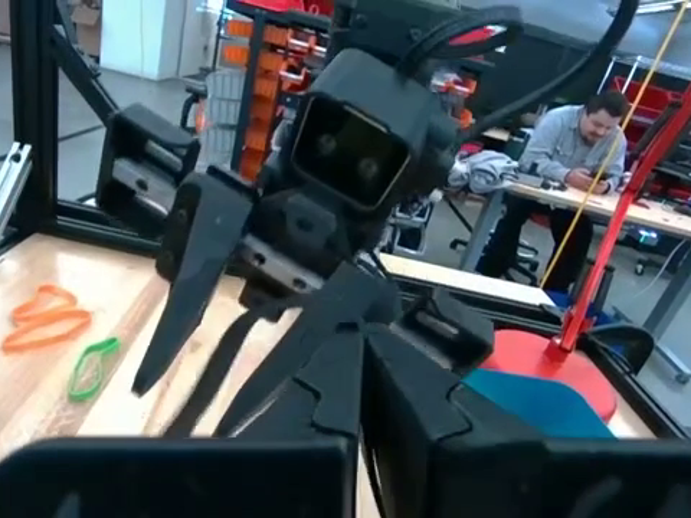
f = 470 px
the point at (x=328, y=186)/the point at (x=652, y=192) farther from lens:
point at (x=652, y=192)
the point at (x=688, y=246) z distance from camera (centimetres):
272
farther target (the point at (x=339, y=94), the point at (x=448, y=236)):
point at (x=448, y=236)
depth reading for the point at (x=72, y=310) (centimetres):
42
spatial distance the point at (x=652, y=192) to the point at (x=387, y=216) (centimetres):
359
